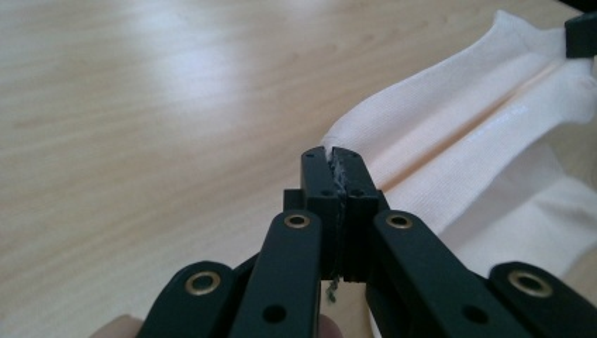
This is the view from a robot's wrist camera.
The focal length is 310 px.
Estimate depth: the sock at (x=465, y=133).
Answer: 14.8cm.
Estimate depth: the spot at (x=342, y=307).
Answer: 14.9cm.
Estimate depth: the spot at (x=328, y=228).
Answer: 8.0cm.
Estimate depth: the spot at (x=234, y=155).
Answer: 19.8cm.
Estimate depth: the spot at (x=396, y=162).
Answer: 13.1cm.
